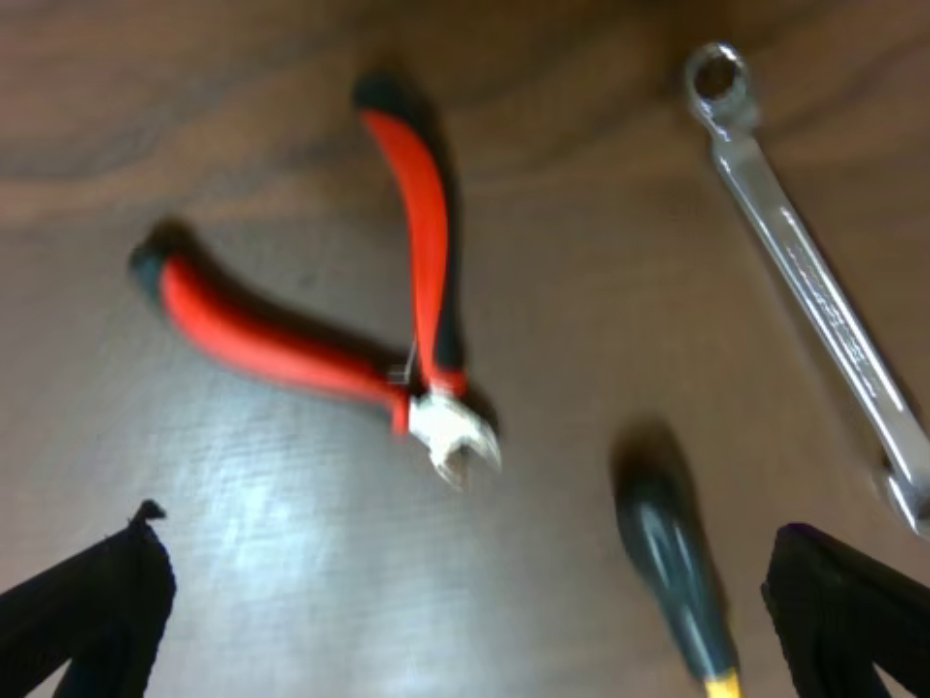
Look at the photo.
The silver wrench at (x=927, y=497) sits 19.8 cm from the camera.
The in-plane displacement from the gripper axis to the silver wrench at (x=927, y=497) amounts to 14.7 cm right and 5.5 cm down.
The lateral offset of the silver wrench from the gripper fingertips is 14.7 cm right.
